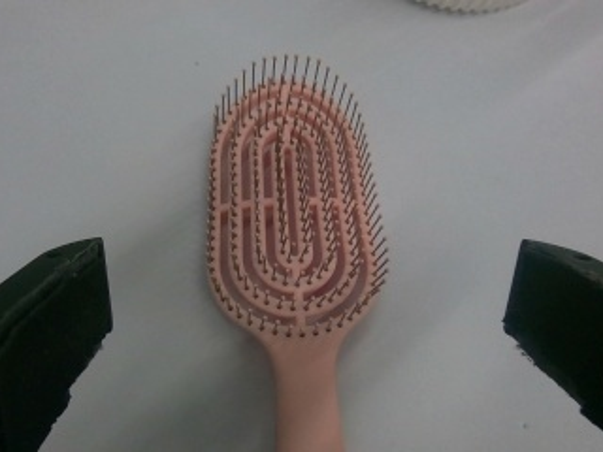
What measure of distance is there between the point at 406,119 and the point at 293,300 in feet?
0.39

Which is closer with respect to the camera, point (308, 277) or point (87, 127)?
point (308, 277)

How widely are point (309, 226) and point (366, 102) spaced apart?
85mm

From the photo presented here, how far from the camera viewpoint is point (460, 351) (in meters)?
0.17

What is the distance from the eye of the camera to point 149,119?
20.2cm

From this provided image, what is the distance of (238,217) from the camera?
0.17 m

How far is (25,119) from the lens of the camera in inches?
7.76

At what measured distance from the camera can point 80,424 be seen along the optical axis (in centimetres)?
14.3

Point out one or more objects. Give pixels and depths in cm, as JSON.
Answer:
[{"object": "pink hairbrush", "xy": [293, 213], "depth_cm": 17.4}]

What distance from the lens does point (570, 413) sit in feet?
0.53

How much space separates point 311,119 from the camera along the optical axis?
0.19m

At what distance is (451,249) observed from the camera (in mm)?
186

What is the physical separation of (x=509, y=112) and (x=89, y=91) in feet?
0.73

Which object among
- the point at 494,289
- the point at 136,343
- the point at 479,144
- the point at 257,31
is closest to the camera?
the point at 136,343

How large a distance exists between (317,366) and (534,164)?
0.490 feet

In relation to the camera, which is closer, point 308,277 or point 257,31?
point 308,277

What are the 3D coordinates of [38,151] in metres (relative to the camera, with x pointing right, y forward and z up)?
(-0.129, 0.190, 0.037)

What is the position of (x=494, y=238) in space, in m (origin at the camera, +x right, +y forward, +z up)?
(0.086, 0.190, -0.006)
